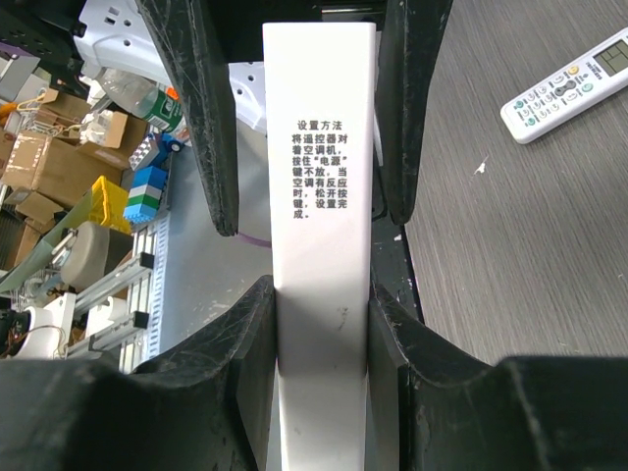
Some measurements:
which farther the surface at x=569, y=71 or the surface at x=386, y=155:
The surface at x=569, y=71
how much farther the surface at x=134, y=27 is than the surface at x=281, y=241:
10.8 in
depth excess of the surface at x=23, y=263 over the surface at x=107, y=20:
86.9 in
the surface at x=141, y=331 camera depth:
29.8 in
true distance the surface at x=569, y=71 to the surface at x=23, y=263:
117.6 in
